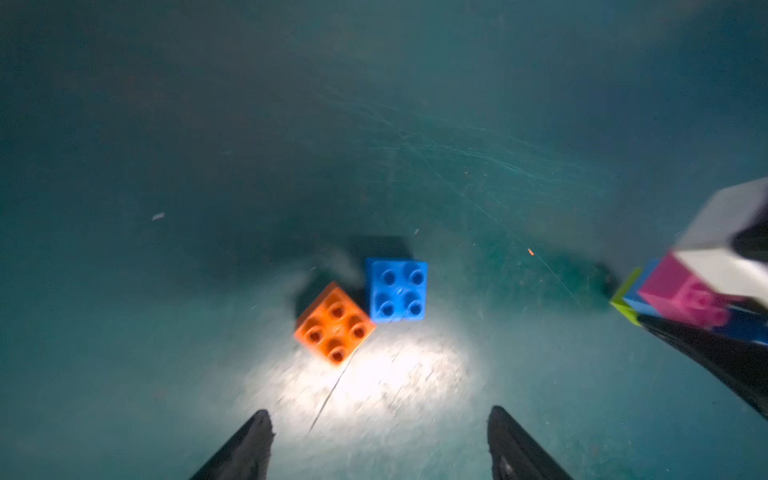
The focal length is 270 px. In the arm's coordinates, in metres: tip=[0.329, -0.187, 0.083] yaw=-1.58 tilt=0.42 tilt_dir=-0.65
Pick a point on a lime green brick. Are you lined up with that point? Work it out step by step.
Lime green brick: pixel (623, 299)
Spot straight below the gripper: (355, 340)
Offset right in the image ≈ 0.195 m
Offset up in the image ≈ 0.006 m
Image right, in the arm's axes = (cos(yaw), sin(yaw)) = (cos(-1.58), sin(-1.58)) = (-0.009, -1.000)
Image up, in the arm's axes = (-sin(yaw), cos(yaw)) = (1.000, -0.009)
Move = offset right · image right + offset up · image up = 0.195 · (-0.009, -1.000) + 0.006 · (1.000, -0.009) = (0.004, -0.195) m
Target = tip + move = (0.329, -0.187) + (0.004, -0.195) = (0.333, -0.382) m
Length of the move = √(0.004² + (-0.195)²) = 0.195 m
Lined up (within 0.02 m)? 0.195 ≥ 0.02, so no
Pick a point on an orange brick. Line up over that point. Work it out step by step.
Orange brick: pixel (334, 323)
Spot straight below the gripper: (355, 340)
Offset right in the image ≈ -0.010 m
Offset up in the image ≈ 0.010 m
Image right, in the arm's axes = (cos(yaw), sin(yaw)) = (cos(-1.58), sin(-1.58)) = (-0.009, -1.000)
Image up, in the arm's axes = (-sin(yaw), cos(yaw)) = (1.000, -0.009)
Move = offset right · image right + offset up · image up = -0.010 · (-0.009, -1.000) + 0.010 · (1.000, -0.009) = (0.010, 0.010) m
Target = tip + move = (0.329, -0.187) + (0.010, 0.010) = (0.339, -0.177) m
Length of the move = √(0.010² + 0.010²) = 0.014 m
Lined up already (within 0.02 m)? 0.014 < 0.02, so yes
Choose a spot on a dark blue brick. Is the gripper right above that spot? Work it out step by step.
Dark blue brick: pixel (397, 289)
Spot straight below the gripper: (355, 340)
Offset right in the image ≈ 0.024 m
Offset up in the image ≈ 0.025 m
Image right, in the arm's axes = (cos(yaw), sin(yaw)) = (cos(-1.58), sin(-1.58)) = (-0.009, -1.000)
Image up, in the arm's axes = (-sin(yaw), cos(yaw)) = (1.000, -0.009)
Move = offset right · image right + offset up · image up = 0.024 · (-0.009, -1.000) + 0.025 · (1.000, -0.009) = (0.025, -0.024) m
Target = tip + move = (0.329, -0.187) + (0.025, -0.024) = (0.354, -0.211) m
Length of the move = √(0.025² + (-0.024)²) = 0.035 m
Lined up (within 0.02 m)? 0.035 ≥ 0.02, so no
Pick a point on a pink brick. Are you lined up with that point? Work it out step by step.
Pink brick: pixel (681, 297)
Spot straight below the gripper: (355, 340)
Offset right in the image ≈ 0.177 m
Offset up in the image ≈ 0.020 m
Image right, in the arm's axes = (cos(yaw), sin(yaw)) = (cos(-1.58), sin(-1.58)) = (-0.009, -1.000)
Image up, in the arm's axes = (-sin(yaw), cos(yaw)) = (1.000, -0.009)
Move = offset right · image right + offset up · image up = 0.177 · (-0.009, -1.000) + 0.020 · (1.000, -0.009) = (0.018, -0.177) m
Target = tip + move = (0.329, -0.187) + (0.018, -0.177) = (0.347, -0.364) m
Length of the move = √(0.018² + (-0.177)²) = 0.178 m
Lined up (within 0.02 m)? 0.178 ≥ 0.02, so no
